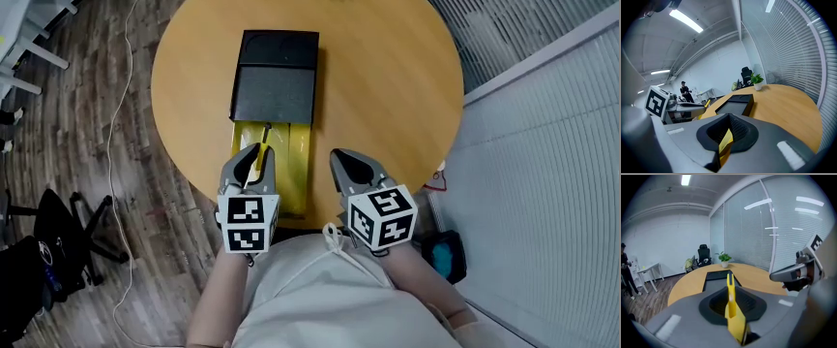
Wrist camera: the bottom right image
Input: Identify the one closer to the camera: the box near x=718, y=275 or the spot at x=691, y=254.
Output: The box near x=718, y=275.
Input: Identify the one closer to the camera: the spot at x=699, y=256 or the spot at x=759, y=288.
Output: The spot at x=759, y=288.
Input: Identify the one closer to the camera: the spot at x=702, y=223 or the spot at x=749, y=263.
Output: The spot at x=749, y=263.
